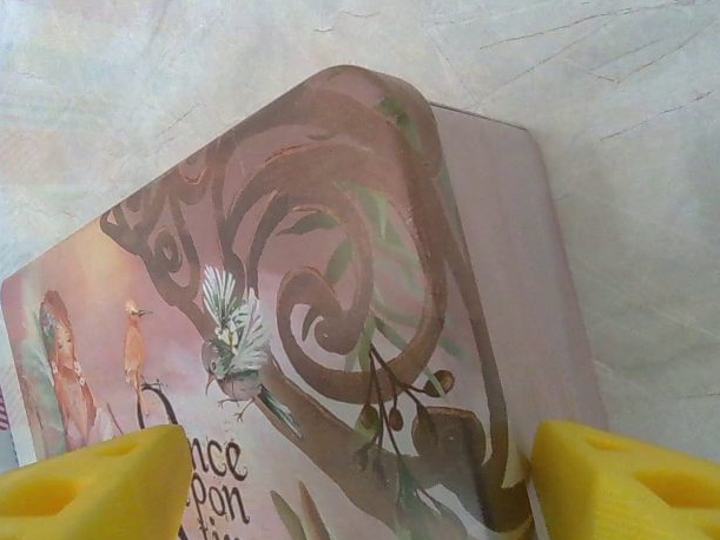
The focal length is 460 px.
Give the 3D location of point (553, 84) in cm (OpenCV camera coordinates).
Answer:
(5.8, -5.5, 13.8)

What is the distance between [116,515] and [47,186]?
0.407 m

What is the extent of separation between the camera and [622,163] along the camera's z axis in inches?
5.15

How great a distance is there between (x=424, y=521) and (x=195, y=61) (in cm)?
23.9

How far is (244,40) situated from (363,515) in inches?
8.09

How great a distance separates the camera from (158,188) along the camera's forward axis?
0.405ft

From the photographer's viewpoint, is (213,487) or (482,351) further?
(213,487)

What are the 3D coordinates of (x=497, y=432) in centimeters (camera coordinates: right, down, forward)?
(2.6, 3.0, 8.6)

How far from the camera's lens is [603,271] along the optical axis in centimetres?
13.8

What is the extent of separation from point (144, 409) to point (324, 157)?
109 mm

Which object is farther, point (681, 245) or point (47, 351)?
point (47, 351)

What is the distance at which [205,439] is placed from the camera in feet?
0.420

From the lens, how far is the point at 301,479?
0.104 m

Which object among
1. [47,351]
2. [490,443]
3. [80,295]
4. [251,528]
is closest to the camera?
[490,443]

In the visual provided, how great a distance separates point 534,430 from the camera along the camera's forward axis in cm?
9.7

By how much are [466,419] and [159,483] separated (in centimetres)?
5.5

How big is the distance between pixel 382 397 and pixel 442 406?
12mm

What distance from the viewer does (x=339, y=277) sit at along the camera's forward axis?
0.091 metres

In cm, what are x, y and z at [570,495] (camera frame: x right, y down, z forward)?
(3.5, 3.8, 7.7)

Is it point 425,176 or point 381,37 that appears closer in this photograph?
point 425,176

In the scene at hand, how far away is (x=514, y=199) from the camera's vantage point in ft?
0.390

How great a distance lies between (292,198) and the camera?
9.6cm

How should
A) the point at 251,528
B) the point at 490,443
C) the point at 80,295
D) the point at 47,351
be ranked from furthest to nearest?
1. the point at 47,351
2. the point at 80,295
3. the point at 251,528
4. the point at 490,443
